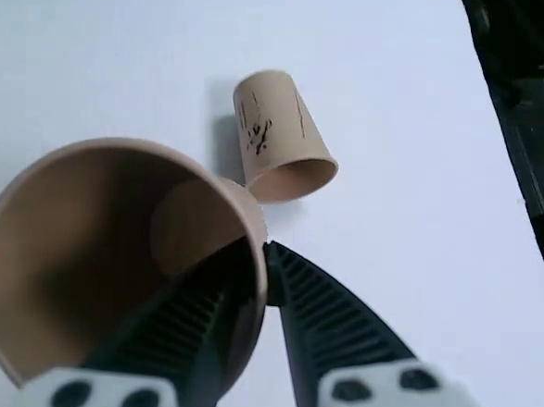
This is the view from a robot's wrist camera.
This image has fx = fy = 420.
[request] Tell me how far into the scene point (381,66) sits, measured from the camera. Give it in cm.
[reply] Around 43.7 cm
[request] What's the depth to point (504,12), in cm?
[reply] Around 117.3 cm
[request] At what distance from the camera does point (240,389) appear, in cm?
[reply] Around 29.2 cm
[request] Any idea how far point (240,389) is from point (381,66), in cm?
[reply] Around 33.9 cm
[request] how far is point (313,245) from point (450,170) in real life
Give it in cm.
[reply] Around 17.8 cm
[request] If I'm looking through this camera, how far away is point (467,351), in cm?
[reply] Around 35.6 cm
